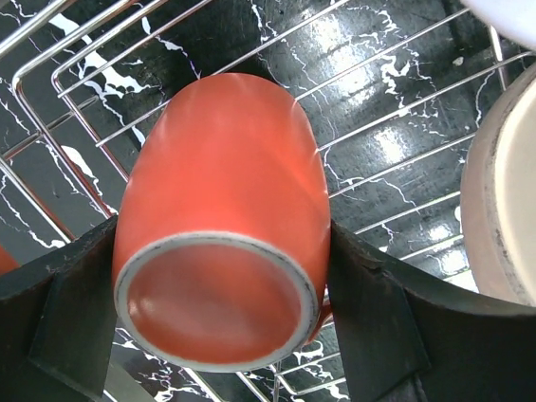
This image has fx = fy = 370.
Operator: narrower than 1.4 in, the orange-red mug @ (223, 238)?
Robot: nope
